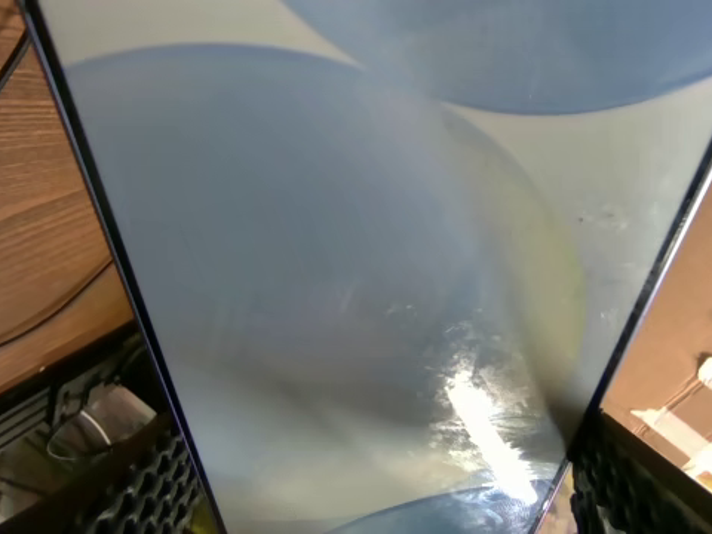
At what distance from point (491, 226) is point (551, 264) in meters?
0.012

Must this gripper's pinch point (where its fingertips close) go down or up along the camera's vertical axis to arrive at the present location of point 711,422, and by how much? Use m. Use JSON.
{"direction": "down", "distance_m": 0.258}

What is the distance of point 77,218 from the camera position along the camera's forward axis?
1.253 feet

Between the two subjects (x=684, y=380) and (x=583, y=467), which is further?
(x=684, y=380)

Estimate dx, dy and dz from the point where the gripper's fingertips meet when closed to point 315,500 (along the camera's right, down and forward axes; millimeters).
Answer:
(-11, 15, 6)

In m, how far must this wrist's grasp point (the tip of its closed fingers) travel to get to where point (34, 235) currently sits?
0.355

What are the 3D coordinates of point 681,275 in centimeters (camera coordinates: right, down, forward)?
(56.4, 1.4, 81.2)

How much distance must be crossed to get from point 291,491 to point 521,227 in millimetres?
71

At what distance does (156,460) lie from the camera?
78 mm

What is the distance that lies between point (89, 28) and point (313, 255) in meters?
0.039

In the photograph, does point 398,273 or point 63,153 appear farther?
point 63,153

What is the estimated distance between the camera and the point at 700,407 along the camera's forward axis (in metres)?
0.877

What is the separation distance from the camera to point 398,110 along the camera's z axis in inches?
2.44

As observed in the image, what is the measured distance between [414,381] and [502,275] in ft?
0.082

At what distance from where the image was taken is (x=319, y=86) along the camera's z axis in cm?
6.1

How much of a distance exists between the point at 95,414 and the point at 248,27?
1.814ft

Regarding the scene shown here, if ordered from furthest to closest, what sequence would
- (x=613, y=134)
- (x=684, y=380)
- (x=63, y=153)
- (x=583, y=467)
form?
(x=684, y=380) > (x=63, y=153) > (x=583, y=467) > (x=613, y=134)

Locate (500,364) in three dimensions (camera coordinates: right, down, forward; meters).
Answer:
(0.025, 0.017, 0.081)

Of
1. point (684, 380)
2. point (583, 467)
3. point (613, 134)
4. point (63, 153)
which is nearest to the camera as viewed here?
point (613, 134)

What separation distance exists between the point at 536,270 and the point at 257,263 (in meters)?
0.042

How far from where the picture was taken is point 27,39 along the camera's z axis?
0.867 feet

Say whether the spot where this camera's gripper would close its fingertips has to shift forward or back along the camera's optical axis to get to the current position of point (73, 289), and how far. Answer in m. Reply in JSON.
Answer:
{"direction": "forward", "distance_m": 0.334}

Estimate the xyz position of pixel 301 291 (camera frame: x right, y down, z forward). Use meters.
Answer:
(-0.008, 0.004, 0.076)

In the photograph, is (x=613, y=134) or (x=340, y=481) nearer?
(x=613, y=134)

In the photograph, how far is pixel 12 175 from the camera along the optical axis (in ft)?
1.016

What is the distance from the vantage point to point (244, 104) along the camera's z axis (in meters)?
0.062

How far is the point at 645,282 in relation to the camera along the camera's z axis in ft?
0.237
